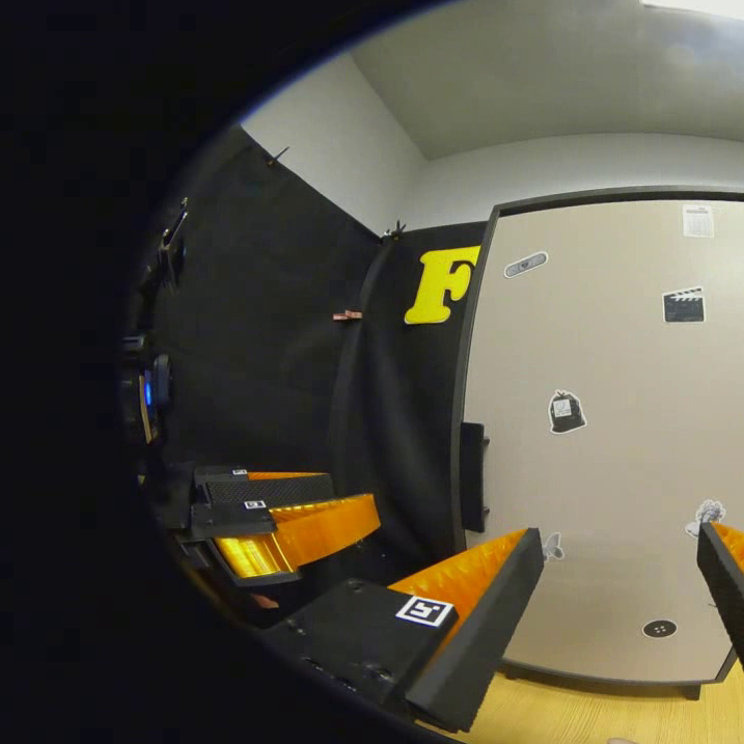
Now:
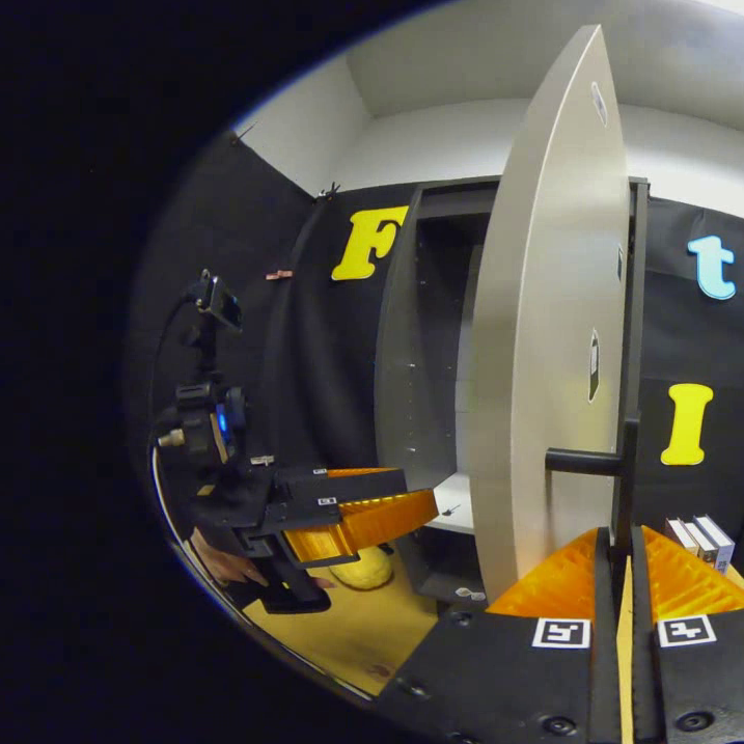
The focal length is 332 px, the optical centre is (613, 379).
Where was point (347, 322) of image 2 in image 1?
[420, 368]
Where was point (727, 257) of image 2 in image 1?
out of view
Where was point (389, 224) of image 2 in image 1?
[463, 265]
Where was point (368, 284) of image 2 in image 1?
[444, 329]
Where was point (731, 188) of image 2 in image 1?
out of view
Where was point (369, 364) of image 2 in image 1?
[449, 412]
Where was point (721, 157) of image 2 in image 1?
out of view
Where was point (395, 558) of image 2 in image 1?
hidden
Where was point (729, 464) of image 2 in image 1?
out of view
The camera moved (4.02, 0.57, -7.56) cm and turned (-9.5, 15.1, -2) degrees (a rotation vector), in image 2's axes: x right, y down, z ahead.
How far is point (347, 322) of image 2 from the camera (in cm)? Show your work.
Same point in image 1: (420, 368)
Lens distortion: too large to triangulate
Estimated depth: about 74.5 cm
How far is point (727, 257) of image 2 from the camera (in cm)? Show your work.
Same point in image 1: out of view, so can't triangulate
Estimated depth: about 100.3 cm
